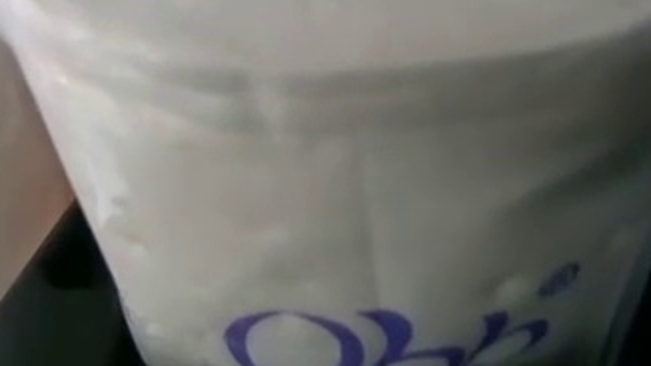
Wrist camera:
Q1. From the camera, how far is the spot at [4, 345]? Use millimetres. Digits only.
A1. 78

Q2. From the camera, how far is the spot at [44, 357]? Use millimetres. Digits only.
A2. 77

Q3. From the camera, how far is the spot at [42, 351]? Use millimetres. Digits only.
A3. 77

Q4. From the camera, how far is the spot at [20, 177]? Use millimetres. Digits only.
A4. 130

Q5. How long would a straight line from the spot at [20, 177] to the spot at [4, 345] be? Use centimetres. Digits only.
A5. 6.0

